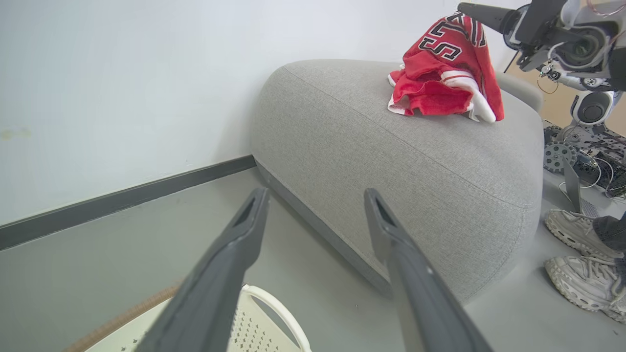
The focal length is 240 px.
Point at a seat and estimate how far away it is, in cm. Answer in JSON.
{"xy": [391, 161], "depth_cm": 35.4}
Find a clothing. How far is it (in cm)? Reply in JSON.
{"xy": [442, 73], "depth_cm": 36.2}
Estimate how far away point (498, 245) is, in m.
0.307
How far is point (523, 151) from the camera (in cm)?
40.6
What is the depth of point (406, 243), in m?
0.079
